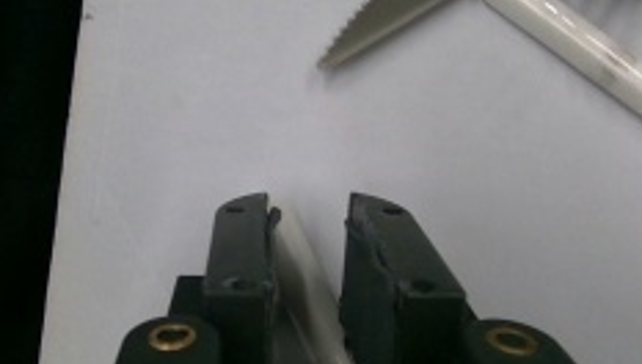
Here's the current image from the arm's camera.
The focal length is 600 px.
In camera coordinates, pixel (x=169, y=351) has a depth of 0.062 metres.
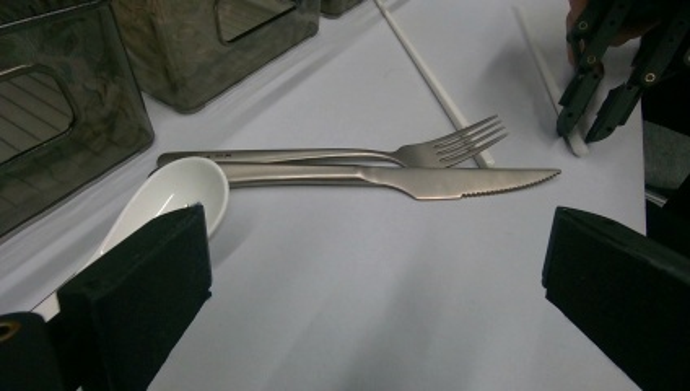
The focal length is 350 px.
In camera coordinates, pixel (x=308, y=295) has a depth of 0.152 metres.
